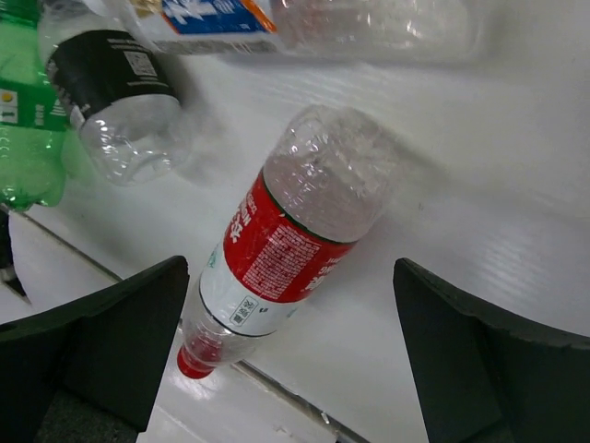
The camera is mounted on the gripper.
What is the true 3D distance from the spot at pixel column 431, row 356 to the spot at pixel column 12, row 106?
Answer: Just about 12.2 inches.
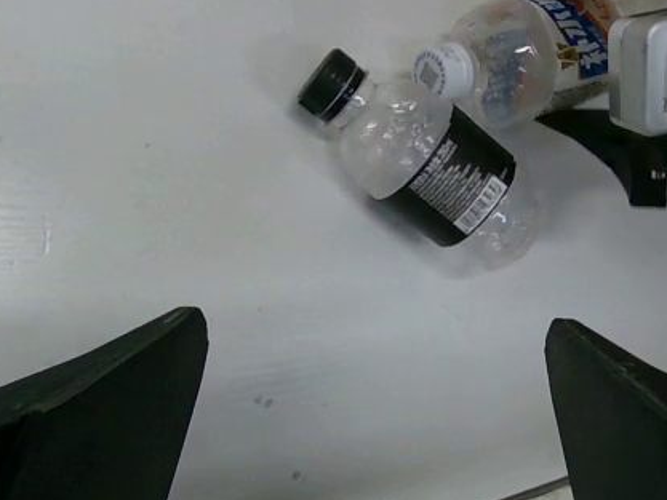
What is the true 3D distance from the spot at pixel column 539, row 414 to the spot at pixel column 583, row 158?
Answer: Just about 6.9 inches.
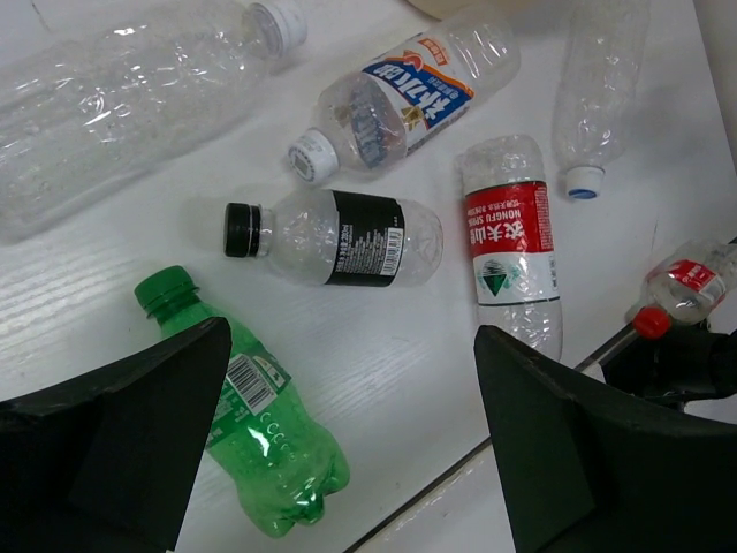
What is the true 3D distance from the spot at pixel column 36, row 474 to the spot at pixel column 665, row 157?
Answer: Just about 25.4 inches.
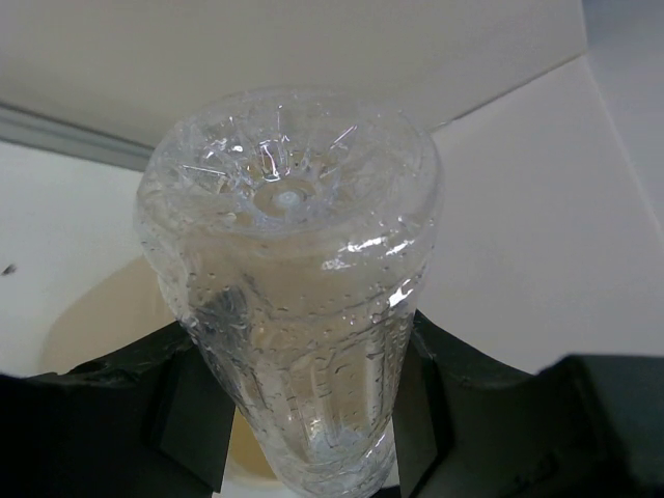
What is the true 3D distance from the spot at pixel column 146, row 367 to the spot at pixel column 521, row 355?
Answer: Just about 26.0 inches.
